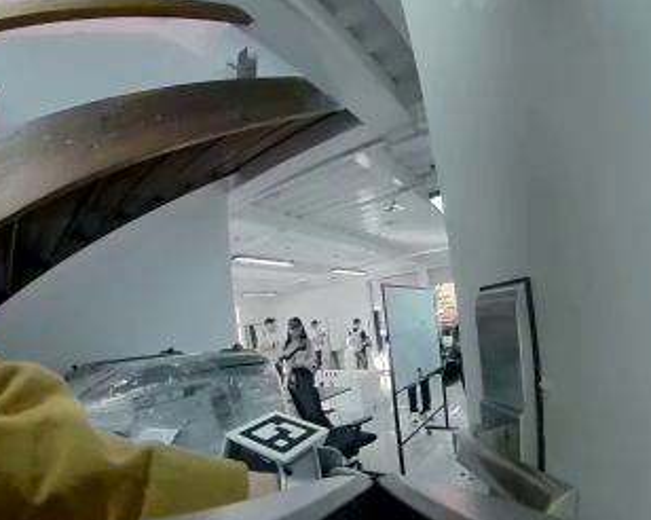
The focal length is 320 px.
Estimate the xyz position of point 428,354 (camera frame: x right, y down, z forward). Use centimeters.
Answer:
(96.8, 88.2, 282.6)

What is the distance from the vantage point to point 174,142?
0.876 meters

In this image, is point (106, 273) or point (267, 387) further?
point (106, 273)

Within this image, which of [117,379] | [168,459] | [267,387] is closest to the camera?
[168,459]

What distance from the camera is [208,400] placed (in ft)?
2.553

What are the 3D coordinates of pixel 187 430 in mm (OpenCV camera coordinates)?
(-357, 402, 703)

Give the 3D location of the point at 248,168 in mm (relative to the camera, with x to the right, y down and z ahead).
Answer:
(-569, -679, 2394)

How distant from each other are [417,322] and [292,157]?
172.3 centimetres

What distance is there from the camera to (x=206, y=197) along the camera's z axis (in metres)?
2.404

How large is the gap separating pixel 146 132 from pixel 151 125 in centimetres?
2.5

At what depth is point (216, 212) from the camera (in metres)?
2.463

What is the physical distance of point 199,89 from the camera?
0.964 meters

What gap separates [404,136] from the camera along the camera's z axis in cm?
197.2

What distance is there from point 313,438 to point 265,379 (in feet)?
2.538

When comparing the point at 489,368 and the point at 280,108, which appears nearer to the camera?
the point at 489,368

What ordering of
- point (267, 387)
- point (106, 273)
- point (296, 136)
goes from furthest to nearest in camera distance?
point (296, 136) > point (106, 273) > point (267, 387)

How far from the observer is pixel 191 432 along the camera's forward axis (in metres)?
0.709

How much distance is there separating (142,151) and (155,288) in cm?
136.7

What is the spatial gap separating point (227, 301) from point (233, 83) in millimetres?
1642

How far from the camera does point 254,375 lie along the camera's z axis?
0.927m

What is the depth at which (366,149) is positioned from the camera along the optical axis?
212.5 cm

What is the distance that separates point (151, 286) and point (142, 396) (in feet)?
4.589

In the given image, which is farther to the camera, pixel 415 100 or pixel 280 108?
pixel 415 100
